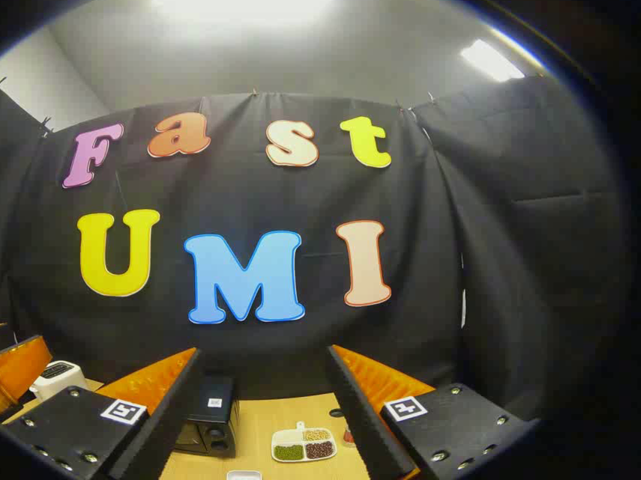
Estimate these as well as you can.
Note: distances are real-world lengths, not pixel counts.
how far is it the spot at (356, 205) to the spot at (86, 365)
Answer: 1.127 metres
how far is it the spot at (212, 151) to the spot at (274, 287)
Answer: 0.530 metres
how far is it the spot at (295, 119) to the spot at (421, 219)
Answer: 0.626 metres
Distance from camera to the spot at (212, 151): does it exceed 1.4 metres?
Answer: no
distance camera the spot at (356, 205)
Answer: 0.786 metres
